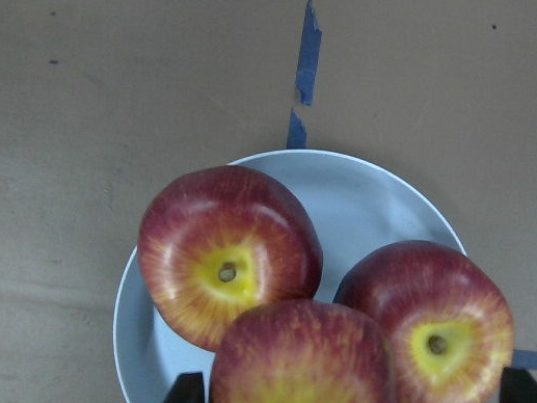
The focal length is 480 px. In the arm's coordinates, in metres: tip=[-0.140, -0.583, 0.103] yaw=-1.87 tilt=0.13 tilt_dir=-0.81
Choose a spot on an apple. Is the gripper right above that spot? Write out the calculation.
Apple: pixel (230, 244)
Going straight down, the gripper lands at: (349, 382)
Offset right in the picture ≈ -0.041 m
Offset up in the picture ≈ 0.045 m
Picture right, in the arm's axes = (cos(yaw), sin(yaw)) = (cos(-1.87), sin(-1.87)) = (-0.295, -0.956)
Picture up, in the arm's axes = (-sin(yaw), cos(yaw)) = (0.956, -0.295)
Move = offset right × picture right + offset up × picture up = -0.041 × (-0.295, -0.956) + 0.045 × (0.956, -0.295) = (0.055, 0.026) m
Goal = tip + move = (-0.140, -0.583) + (0.055, 0.026) = (-0.085, -0.557) m
Length of the move = √(0.055² + 0.026²) = 0.061 m
Lined up (within 0.02 m)? 0.061 ≥ 0.02, so no
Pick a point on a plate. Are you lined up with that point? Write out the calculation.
Plate: pixel (360, 207)
Going straight down, the gripper lands at: (349, 382)
Offset right in the picture ≈ 0.017 m
Offset up in the picture ≈ 0.059 m
Picture right, in the arm's axes = (cos(yaw), sin(yaw)) = (cos(-1.87), sin(-1.87)) = (-0.295, -0.956)
Picture up, in the arm's axes = (-sin(yaw), cos(yaw)) = (0.956, -0.295)
Move = offset right × picture right + offset up × picture up = 0.017 × (-0.295, -0.956) + 0.059 × (0.956, -0.295) = (0.051, -0.034) m
Goal = tip + move = (-0.140, -0.583) + (0.051, -0.034) = (-0.089, -0.617) m
Length of the move = √(0.051² + (-0.034)²) = 0.061 m
Lined up (within 0.02 m)? 0.061 ≥ 0.02, so no
